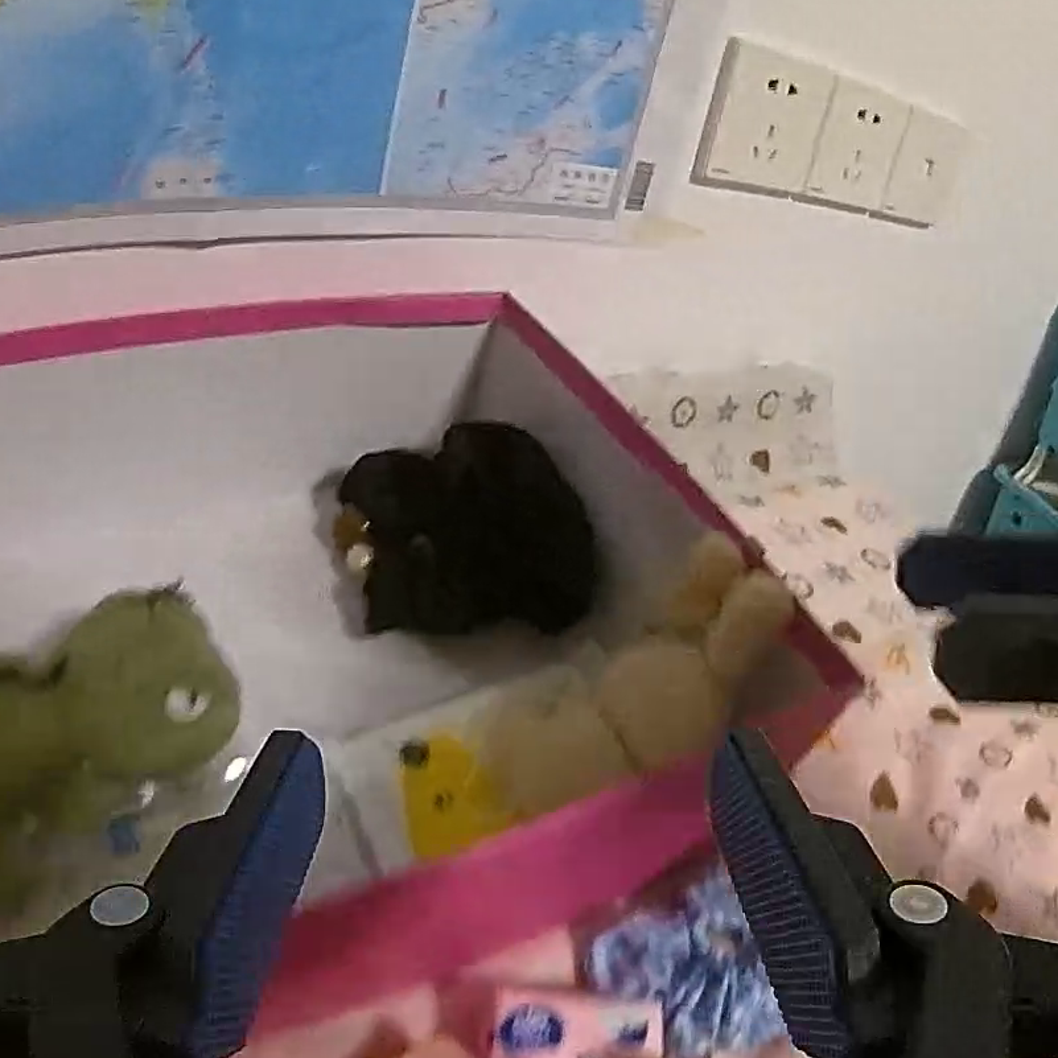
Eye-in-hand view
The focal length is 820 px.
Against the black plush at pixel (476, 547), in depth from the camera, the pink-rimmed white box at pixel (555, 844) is closer.
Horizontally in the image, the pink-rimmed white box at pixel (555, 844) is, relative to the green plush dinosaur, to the right.
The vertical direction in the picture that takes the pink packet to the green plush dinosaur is up.
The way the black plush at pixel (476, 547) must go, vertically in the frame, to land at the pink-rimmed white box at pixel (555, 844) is down.
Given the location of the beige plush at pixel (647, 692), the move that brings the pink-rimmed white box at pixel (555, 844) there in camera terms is 33 mm right, 21 mm up and 77 mm forward.
